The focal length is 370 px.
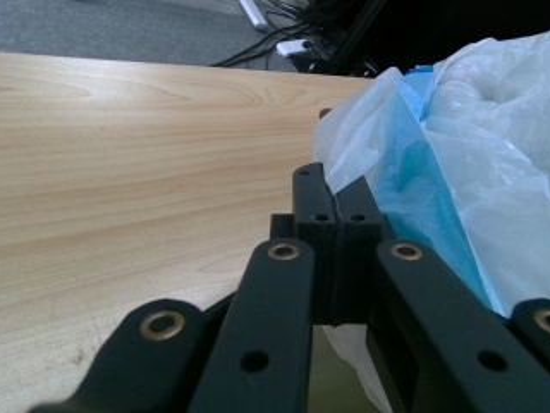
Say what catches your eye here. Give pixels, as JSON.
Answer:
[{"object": "bag", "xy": [540, 155]}]

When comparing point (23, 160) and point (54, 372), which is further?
point (23, 160)

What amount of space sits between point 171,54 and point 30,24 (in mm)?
410

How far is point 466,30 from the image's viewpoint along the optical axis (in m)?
1.278

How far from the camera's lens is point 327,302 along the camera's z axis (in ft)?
0.293

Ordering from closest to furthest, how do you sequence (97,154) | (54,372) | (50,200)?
(54,372), (50,200), (97,154)

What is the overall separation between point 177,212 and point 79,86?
13.4cm

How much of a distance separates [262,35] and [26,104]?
1.592m

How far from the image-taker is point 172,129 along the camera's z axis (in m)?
0.327

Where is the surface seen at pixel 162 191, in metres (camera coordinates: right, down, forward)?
(-0.084, -0.011, 0.289)

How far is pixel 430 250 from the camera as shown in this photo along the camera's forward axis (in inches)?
2.97

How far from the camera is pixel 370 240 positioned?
0.279ft

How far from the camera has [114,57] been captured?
1.231m

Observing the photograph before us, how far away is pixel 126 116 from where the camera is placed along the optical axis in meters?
0.314

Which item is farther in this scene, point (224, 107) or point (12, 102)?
point (224, 107)

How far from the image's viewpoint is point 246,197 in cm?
32.1

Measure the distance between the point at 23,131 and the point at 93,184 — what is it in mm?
60

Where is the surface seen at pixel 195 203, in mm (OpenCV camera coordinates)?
(-61, -2, 295)
